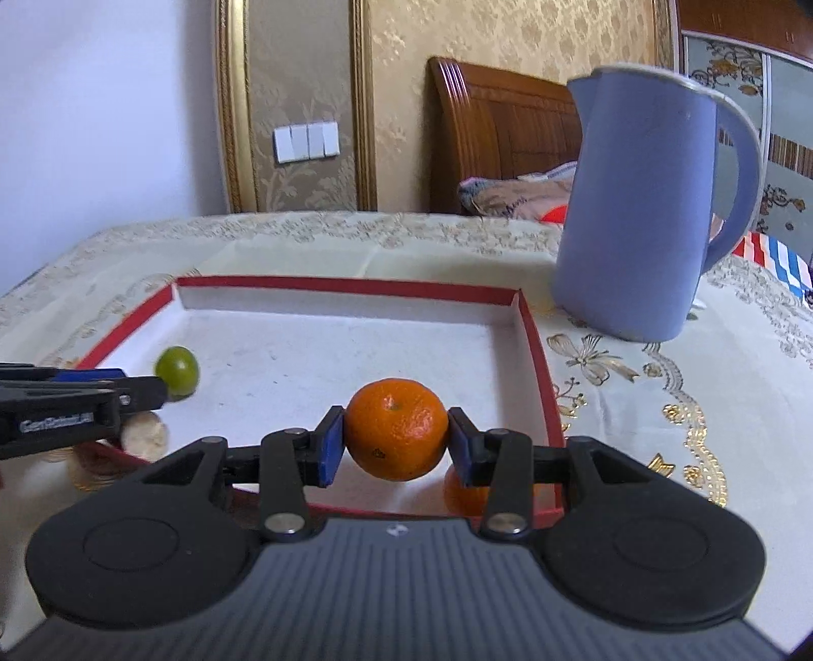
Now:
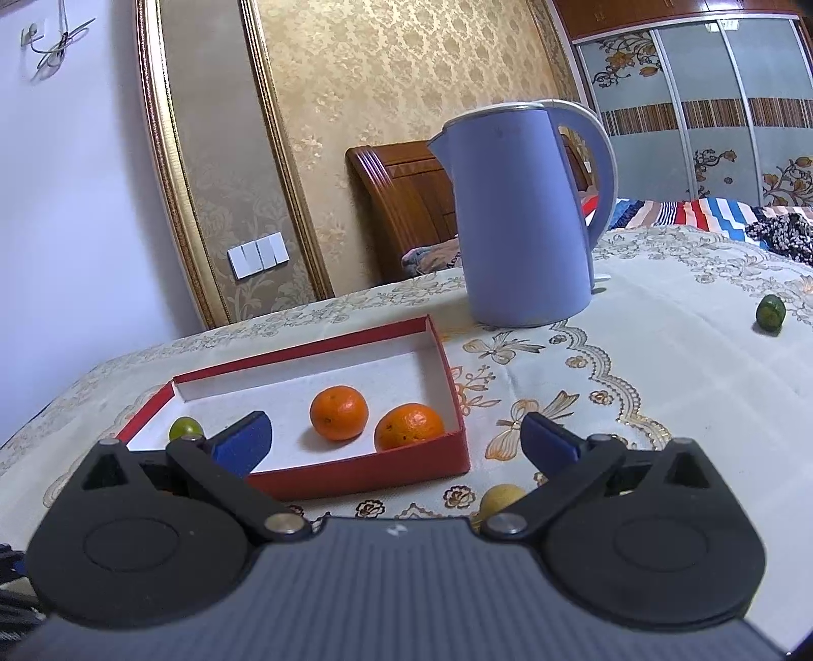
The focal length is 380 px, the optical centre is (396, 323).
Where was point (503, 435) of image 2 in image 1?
hidden
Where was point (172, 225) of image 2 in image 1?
[218, 90]
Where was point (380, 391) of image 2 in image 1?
[442, 377]
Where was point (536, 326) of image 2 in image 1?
[628, 340]
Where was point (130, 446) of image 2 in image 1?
[106, 365]
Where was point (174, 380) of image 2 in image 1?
[177, 282]
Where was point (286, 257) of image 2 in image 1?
[336, 150]
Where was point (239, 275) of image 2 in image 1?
[280, 158]
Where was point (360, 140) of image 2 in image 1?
[446, 51]
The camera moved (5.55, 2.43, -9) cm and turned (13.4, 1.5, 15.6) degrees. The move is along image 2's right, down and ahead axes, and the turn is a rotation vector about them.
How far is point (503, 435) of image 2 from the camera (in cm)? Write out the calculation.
Match in image 1: hidden, so can't triangulate
Estimated depth ≈ 24.1 cm
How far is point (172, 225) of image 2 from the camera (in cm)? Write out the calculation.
Match in image 1: (218, 90)
Lens distortion: too large to triangulate
Estimated depth ≈ 88.4 cm
